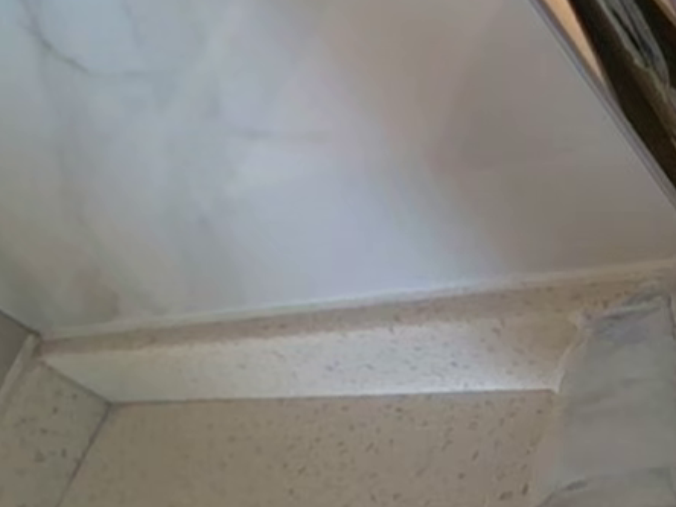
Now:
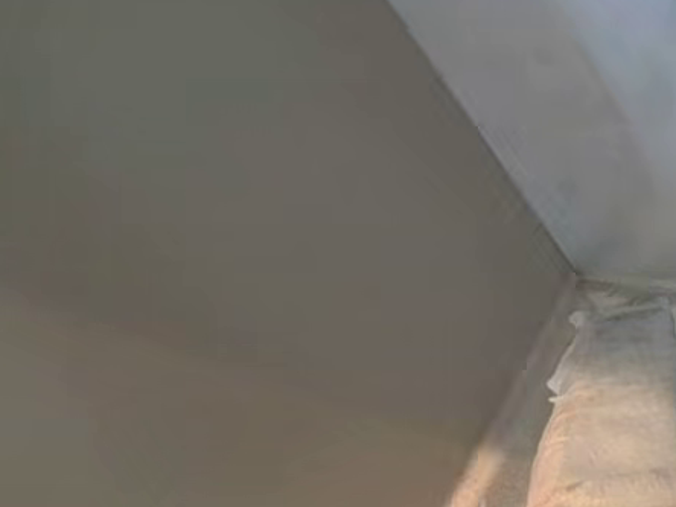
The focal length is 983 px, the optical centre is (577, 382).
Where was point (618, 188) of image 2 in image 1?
out of view
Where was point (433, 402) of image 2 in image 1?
out of view
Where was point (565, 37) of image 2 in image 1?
out of view
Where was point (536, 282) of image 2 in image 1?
out of view
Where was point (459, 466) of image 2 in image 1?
out of view
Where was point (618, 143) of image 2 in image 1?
out of view
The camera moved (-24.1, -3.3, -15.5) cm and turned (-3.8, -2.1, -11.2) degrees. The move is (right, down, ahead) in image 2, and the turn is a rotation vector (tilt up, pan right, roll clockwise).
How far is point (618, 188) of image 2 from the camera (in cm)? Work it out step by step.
Match in image 1: out of view, so can't triangulate
Depth: about 55.0 cm
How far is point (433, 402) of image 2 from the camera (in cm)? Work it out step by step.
Match in image 1: out of view, so can't triangulate
Depth: about 57.6 cm
